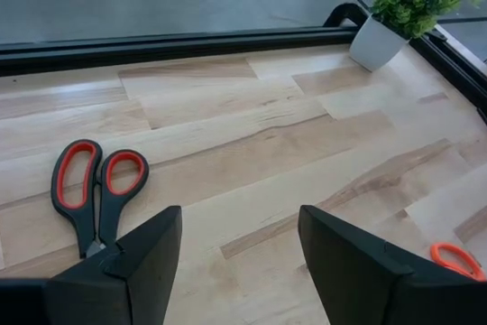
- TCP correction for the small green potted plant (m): right 0.247 / up 0.109
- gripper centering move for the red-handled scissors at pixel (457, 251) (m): right 0.251 / down 0.139
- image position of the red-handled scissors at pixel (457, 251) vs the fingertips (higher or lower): lower
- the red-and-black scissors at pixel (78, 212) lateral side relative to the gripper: left
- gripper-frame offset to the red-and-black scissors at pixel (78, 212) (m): left 0.115 / down 0.054 / forward 0.099
